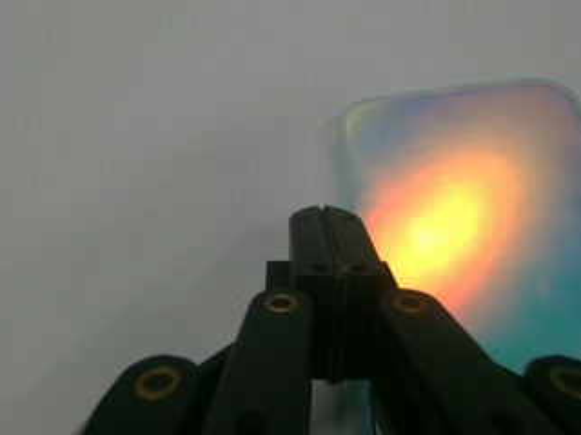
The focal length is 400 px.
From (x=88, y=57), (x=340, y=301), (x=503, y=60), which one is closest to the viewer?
(x=340, y=301)

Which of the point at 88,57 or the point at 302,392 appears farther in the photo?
the point at 88,57

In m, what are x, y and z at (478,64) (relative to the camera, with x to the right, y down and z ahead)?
(0.069, -0.056, 0.145)

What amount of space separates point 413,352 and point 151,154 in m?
0.112

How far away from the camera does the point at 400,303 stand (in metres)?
0.071

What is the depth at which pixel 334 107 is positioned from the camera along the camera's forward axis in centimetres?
14.1

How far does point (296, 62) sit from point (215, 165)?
0.055 metres

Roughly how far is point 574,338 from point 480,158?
50 mm

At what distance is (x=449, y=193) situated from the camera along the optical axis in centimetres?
10.5

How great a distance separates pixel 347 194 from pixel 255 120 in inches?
2.03

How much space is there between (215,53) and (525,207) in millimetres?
126

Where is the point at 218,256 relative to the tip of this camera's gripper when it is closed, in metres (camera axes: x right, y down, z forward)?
(-0.028, 0.004, 0.003)

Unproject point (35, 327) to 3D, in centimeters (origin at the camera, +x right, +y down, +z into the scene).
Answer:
(-7.3, 3.1, 11.0)

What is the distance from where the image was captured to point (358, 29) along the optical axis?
6.28 inches

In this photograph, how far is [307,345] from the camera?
6.0cm

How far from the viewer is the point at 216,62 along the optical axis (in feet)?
0.515

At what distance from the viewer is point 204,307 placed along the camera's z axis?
109 millimetres

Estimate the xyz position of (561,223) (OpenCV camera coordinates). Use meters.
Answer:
(0.067, 0.002, 0.098)

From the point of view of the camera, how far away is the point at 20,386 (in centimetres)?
10.3

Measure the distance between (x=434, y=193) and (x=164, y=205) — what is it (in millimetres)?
82

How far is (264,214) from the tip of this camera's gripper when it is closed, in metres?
0.019

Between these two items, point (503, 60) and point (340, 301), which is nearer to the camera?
point (340, 301)

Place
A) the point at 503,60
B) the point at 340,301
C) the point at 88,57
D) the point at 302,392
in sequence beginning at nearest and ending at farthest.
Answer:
the point at 302,392, the point at 340,301, the point at 503,60, the point at 88,57

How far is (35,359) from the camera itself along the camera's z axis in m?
0.106

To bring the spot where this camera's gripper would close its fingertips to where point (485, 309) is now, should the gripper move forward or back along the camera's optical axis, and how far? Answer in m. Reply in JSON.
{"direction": "back", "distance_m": 0.022}

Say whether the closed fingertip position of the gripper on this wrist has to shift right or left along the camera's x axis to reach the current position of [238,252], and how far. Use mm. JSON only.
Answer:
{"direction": "left", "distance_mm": 22}

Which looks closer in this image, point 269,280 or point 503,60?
point 269,280
